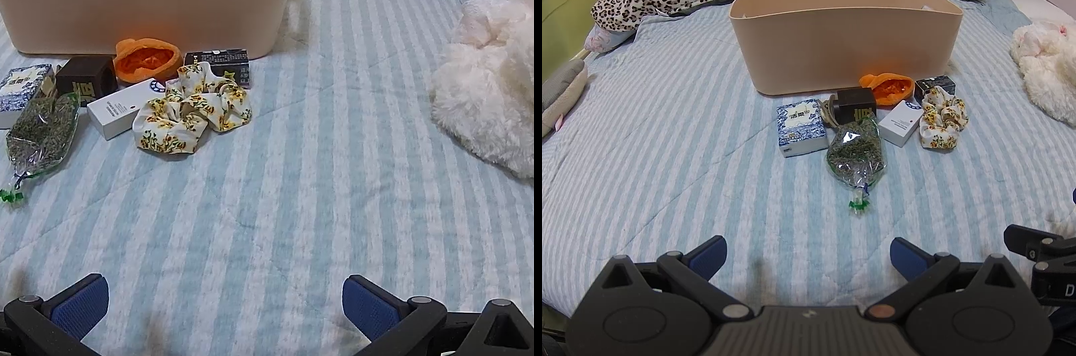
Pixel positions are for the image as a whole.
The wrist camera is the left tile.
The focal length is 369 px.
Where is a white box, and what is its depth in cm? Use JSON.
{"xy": [124, 108], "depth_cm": 26.1}
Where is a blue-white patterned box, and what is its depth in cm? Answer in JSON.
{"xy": [17, 90], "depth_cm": 26.6}
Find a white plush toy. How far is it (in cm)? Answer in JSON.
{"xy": [512, 94], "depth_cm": 23.2}
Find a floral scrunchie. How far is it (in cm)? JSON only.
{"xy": [194, 108], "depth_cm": 25.5}
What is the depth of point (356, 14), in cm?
39.8
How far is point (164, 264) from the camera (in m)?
0.22
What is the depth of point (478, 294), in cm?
21.0
